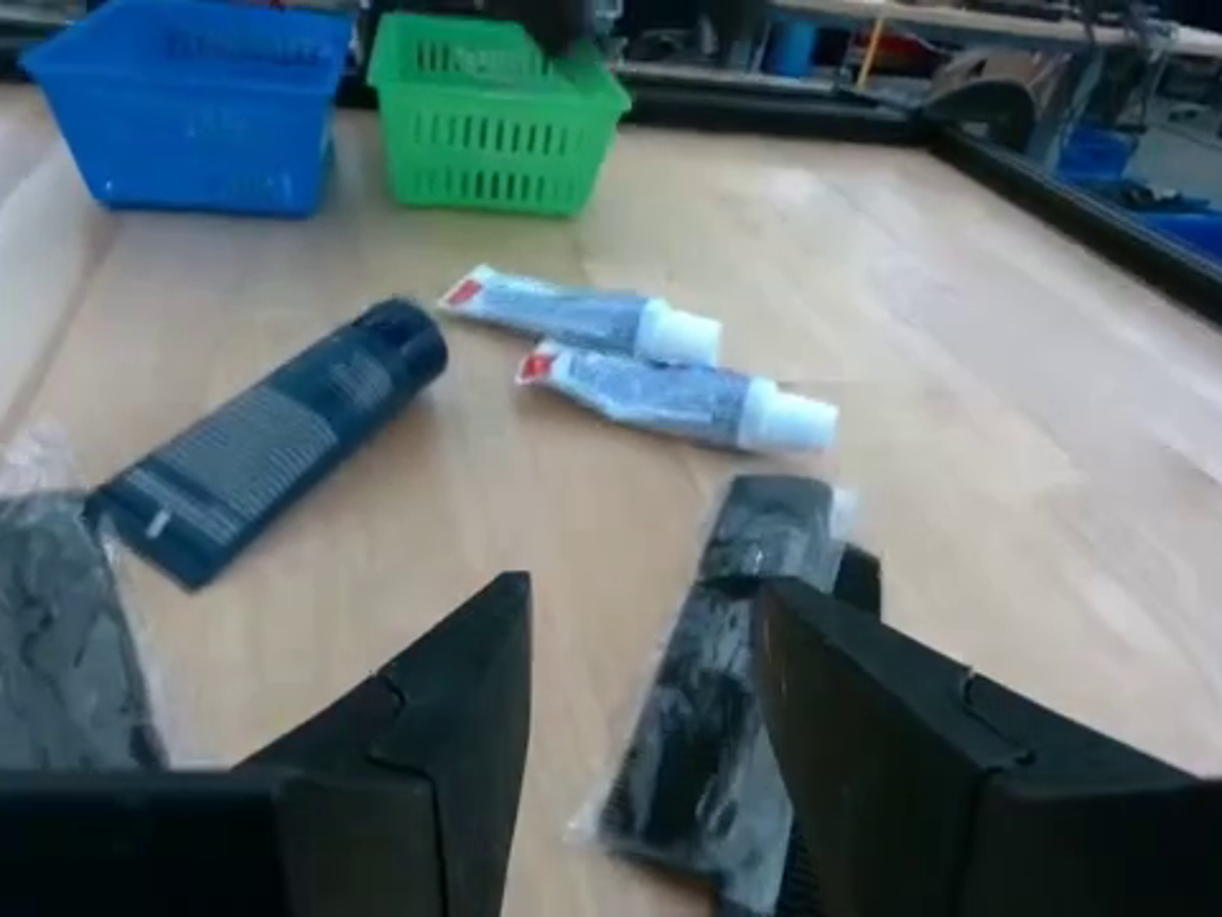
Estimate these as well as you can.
Query: Counting items across the picture from one side, which side, right or left, should you count from for the dark wrapped packet at pixel (721, 666) to be counted after the dark blue tube?
Result: left
Query: Is the strip of image to the left of the dark blue tube wider than the strip to its right?
Result: no
